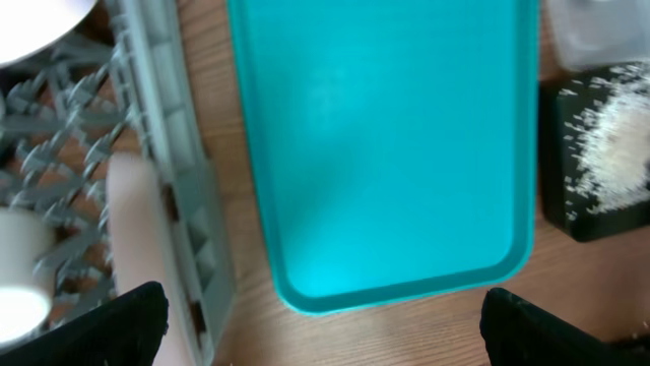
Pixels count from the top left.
<question>Please compare the rack at (163, 131) and the plate at (138, 224) and say which is nearer to the camera.</question>
<answer>The plate.</answer>
<question>How far away from the viewer does the white cup at (20, 275) sit? Roughly is fine.</question>
<answer>24 centimetres.</answer>
<question>The point at (576, 333) or the point at (520, 19), farther from camera?</question>
<answer>The point at (520, 19).</answer>
<question>How far from the camera would you say the point at (280, 16) is? Roughly is fine.</question>
<answer>31 centimetres.</answer>
